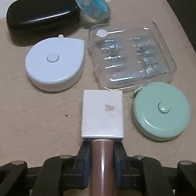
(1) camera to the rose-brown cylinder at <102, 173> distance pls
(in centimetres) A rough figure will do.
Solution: roughly 13 centimetres
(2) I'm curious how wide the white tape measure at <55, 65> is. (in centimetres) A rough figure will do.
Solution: roughly 5 centimetres
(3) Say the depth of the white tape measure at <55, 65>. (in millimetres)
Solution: roughly 185 millimetres
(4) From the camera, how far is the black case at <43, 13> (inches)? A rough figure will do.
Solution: roughly 8 inches
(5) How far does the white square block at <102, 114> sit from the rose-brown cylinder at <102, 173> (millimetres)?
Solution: roughly 42 millimetres
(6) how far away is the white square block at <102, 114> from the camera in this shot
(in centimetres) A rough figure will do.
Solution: roughly 16 centimetres
